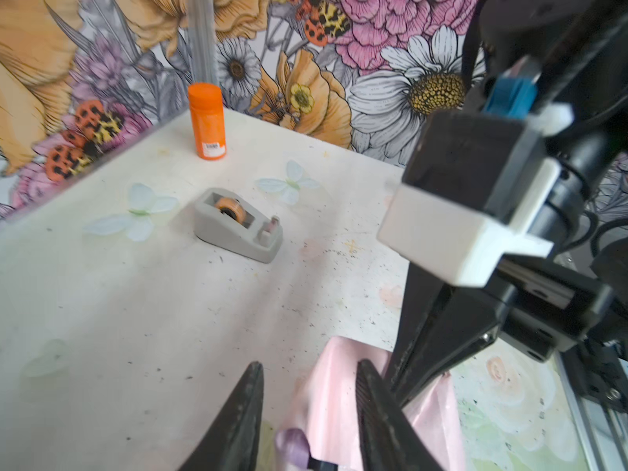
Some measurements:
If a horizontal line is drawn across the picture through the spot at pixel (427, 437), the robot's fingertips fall above it.
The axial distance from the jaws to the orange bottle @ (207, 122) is 40.0cm.
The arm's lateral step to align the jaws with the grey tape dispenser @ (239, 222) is 9.0cm to the left.
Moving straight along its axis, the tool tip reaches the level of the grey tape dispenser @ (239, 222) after 25.4cm.
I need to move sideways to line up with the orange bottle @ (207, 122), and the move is 16.3cm to the left.
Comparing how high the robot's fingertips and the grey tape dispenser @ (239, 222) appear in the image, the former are lower.
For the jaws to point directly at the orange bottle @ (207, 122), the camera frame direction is up.
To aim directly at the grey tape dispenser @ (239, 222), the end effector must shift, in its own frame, down.
